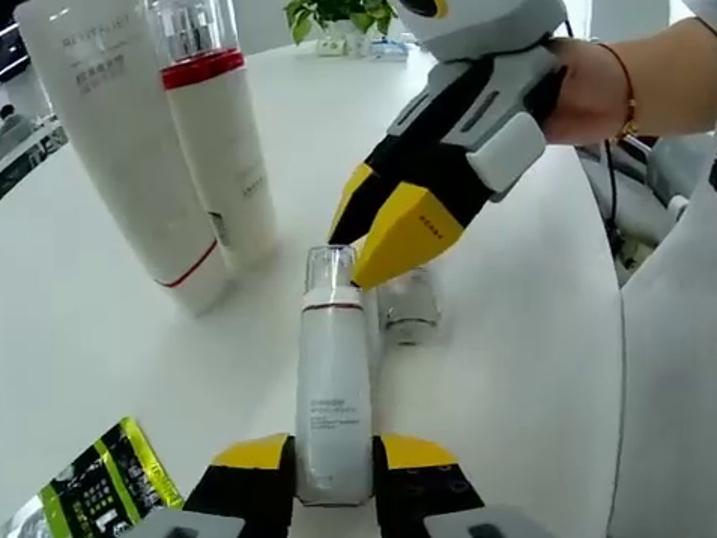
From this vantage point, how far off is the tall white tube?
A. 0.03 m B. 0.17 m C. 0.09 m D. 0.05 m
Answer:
C. 0.09 m
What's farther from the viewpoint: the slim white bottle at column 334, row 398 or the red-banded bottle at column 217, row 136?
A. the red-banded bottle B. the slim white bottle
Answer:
A. the red-banded bottle
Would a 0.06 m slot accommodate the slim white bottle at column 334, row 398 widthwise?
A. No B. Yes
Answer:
B. Yes
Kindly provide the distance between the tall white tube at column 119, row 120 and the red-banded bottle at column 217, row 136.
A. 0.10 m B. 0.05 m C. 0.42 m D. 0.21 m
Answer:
B. 0.05 m
